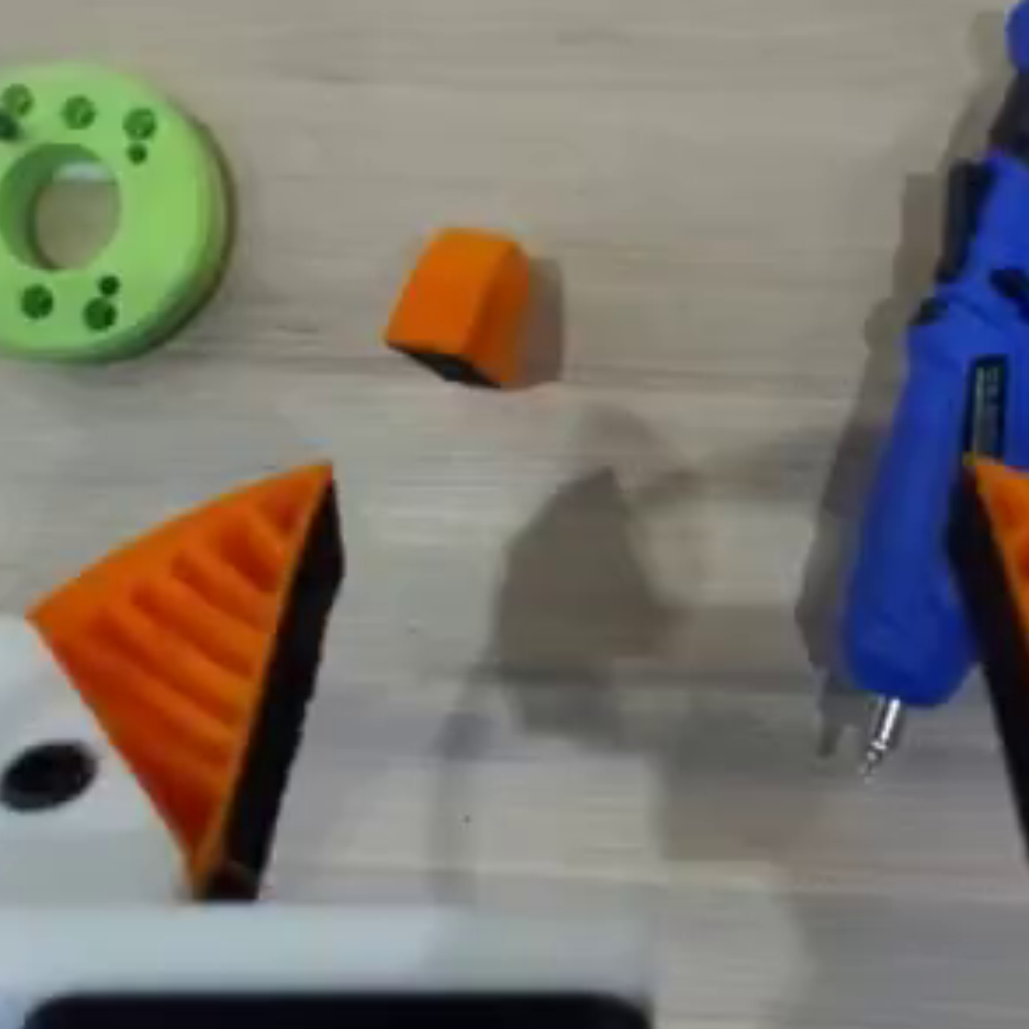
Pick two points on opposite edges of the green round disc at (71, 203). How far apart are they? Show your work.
Actual size ≈ 8.7 cm
Endpoints: (71, 64), (71, 358)
Size in pixels = 358 - 64 = 294 px
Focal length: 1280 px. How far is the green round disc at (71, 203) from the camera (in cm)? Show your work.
Depth = focal length · actual size / size in pixels = 1280 · 8.7 / 294 = 37.9 cm
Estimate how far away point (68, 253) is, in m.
0.394
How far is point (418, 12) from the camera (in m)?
0.397
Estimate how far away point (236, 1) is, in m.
0.400
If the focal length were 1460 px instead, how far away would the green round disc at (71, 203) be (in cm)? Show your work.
Depth = focal length · actual size / size in pixels = 1460 · 8.7 / 294 = 43.2 cm
